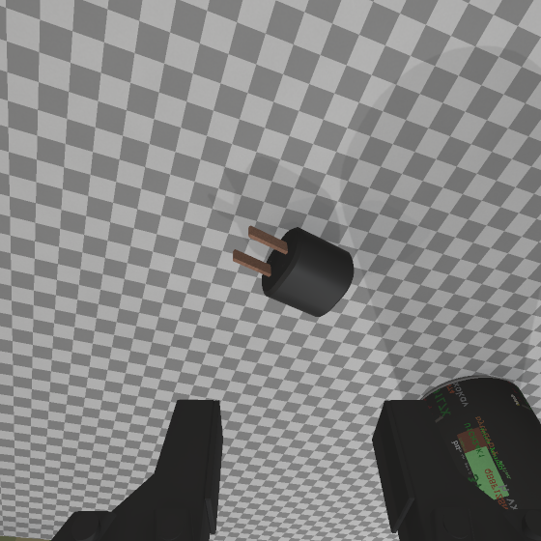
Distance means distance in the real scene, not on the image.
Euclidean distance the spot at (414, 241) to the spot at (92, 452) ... 0.238 meters.
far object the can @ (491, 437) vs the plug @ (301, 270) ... The can.
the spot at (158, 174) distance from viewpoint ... 0.159 meters.
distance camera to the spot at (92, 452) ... 0.274 meters.
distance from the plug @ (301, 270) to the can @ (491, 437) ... 0.137 meters.
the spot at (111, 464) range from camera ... 0.283 meters.
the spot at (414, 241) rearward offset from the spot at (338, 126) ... 0.032 meters.
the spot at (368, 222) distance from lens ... 0.176 meters.
